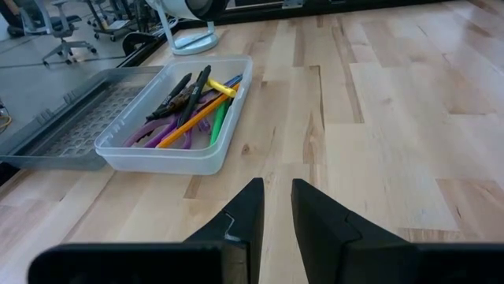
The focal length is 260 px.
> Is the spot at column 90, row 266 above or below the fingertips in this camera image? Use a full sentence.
The spot at column 90, row 266 appears below the fingertips in the camera image.
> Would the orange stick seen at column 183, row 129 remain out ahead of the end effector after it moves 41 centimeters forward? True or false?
false
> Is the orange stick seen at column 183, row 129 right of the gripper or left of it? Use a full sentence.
To bring the tool in line with the orange stick seen at column 183, row 129, nudge it left.
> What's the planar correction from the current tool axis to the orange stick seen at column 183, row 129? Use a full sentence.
To center the orange stick seen at column 183, row 129 on the tool axis, the gripper moves 9.1 centimeters left and 2.8 centimeters down.
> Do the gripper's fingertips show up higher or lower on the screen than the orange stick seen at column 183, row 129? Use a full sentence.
In the picture, the gripper's fingertips appear lower than the orange stick seen at column 183, row 129.
